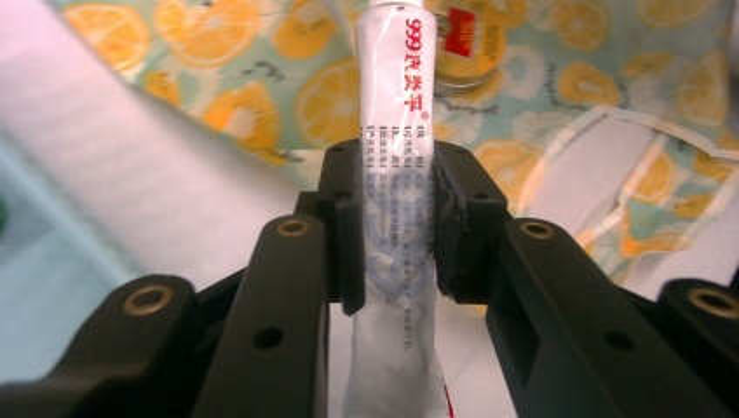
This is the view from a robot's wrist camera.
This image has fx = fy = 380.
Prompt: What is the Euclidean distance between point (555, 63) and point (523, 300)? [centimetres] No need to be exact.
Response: The distance is about 27 centimetres.

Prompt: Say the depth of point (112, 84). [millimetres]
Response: I'd estimate 211 millimetres.

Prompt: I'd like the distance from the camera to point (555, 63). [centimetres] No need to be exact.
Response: About 28 centimetres.

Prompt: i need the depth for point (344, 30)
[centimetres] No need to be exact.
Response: 18 centimetres, roughly.

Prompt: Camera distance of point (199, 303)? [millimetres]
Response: About 72 millimetres from the camera.

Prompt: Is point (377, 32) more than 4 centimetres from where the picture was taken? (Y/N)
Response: Y

